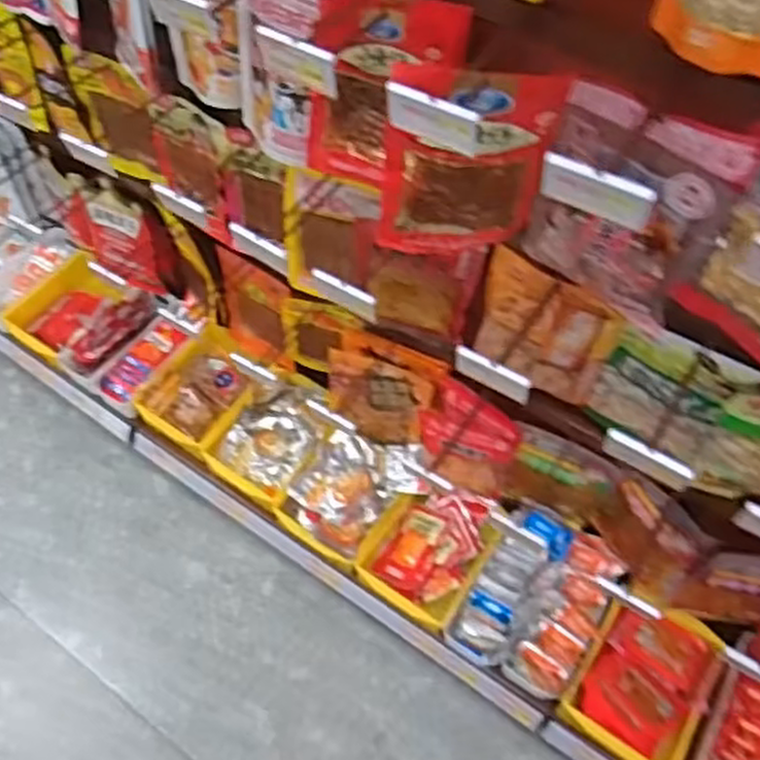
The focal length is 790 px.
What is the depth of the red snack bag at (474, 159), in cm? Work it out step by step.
Endpoints: (387, 99), (567, 99)
Real size ≈ 18.6 cm
Size in the image = 567 − 387 = 180 px
Depth = focal length × real size / size in the image = 790 × 18.6 / 180 = 81.6 cm
